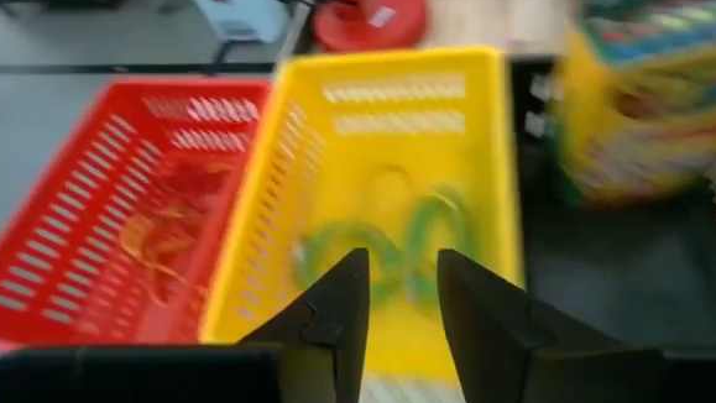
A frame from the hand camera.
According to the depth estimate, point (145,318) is twenty-two centimetres from the camera.
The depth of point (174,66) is two hundred centimetres.
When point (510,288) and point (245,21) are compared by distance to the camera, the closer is point (510,288).
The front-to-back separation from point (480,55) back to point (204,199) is six centimetres.
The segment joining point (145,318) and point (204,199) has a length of seven centimetres.
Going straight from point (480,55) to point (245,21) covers one hundred ninety-six centimetres.
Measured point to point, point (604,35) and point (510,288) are ten centimetres apart.
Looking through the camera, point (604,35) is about thirteen centimetres away.
